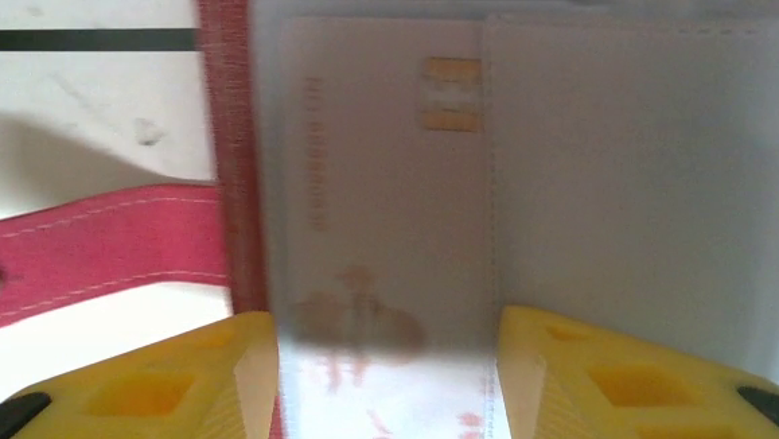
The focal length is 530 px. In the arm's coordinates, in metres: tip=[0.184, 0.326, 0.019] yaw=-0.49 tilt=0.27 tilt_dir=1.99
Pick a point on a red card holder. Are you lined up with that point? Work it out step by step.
Red card holder: at (222, 97)
Spot straight below the gripper: (390, 332)
Error right in the image ~ -0.027 m
Error up in the image ~ 0.042 m
Image right, in the arm's axes = (cos(yaw), sin(yaw)) = (cos(-0.49), sin(-0.49)) = (0.882, -0.471)
Image up, in the arm's axes = (-sin(yaw), cos(yaw)) = (0.471, 0.882)
Move = error right * image right + error up * image up = -0.027 * (0.882, -0.471) + 0.042 * (0.471, 0.882) = (-0.004, 0.050) m
Goal = tip + move = (0.184, 0.326) + (-0.004, 0.050) = (0.180, 0.376) m
Length of the move = sqrt((-0.004)**2 + 0.050**2) = 0.050 m
Lined up (within 0.02 m)? 0.050 >= 0.02, so no
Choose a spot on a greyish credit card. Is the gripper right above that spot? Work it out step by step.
Greyish credit card: at (377, 178)
Spot straight below the gripper: (390, 332)
Error right in the image ~ -0.001 m
Error up in the image ~ 0.030 m
Image right, in the arm's axes = (cos(yaw), sin(yaw)) = (cos(-0.49), sin(-0.49)) = (0.882, -0.471)
Image up, in the arm's axes = (-sin(yaw), cos(yaw)) = (0.471, 0.882)
Move = error right * image right + error up * image up = -0.001 * (0.882, -0.471) + 0.030 * (0.471, 0.882) = (0.013, 0.027) m
Goal = tip + move = (0.184, 0.326) + (0.013, 0.027) = (0.197, 0.353) m
Length of the move = sqrt(0.013**2 + 0.027**2) = 0.030 m
Lined up (within 0.02 m)? 0.030 >= 0.02, so no
